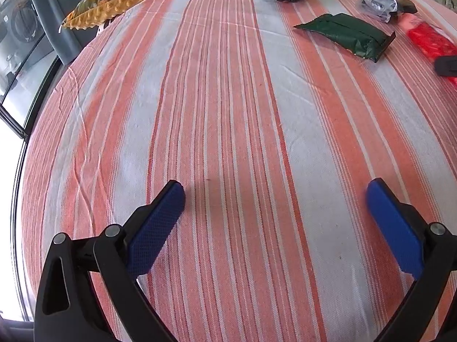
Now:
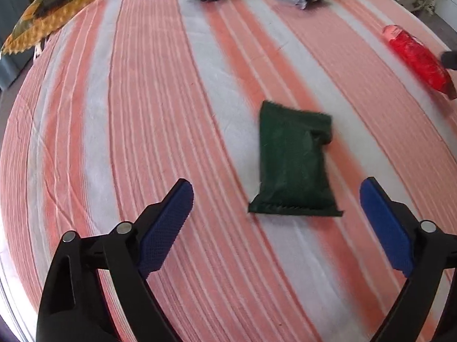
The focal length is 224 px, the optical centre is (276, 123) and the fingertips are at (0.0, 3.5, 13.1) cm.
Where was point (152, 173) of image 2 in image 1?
[194, 178]
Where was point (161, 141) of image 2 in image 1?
[214, 143]
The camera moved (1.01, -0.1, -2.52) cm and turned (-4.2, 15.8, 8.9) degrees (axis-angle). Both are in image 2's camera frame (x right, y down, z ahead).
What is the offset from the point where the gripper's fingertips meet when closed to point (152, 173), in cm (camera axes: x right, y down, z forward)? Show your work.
Same point in image 1: (194, 178)
Lens distortion: too large to triangulate
Depth ≈ 12.8 cm
Right of the camera ≈ -8.1 cm
Down from the camera ≈ 3.3 cm
From the fingertips = (right, down, depth) - fingertips = (-8.1, 3.3, 12.8) - (0.0, 3.5, 13.1) = (-8.1, -0.2, -0.3) cm
Between the fingers? no
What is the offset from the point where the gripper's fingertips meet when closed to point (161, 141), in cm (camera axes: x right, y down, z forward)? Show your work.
Same point in image 1: (214, 143)
Lens distortion: too large to triangulate
Depth ≈ 14.0 cm
Right of the camera ≈ -7.9 cm
Down from the camera ≈ 1.3 cm
From the fingertips = (right, down, depth) - fingertips = (-7.9, 1.3, 14.0) - (0.0, 3.5, 13.1) = (-7.9, -2.2, 0.9) cm
Between the fingers? no
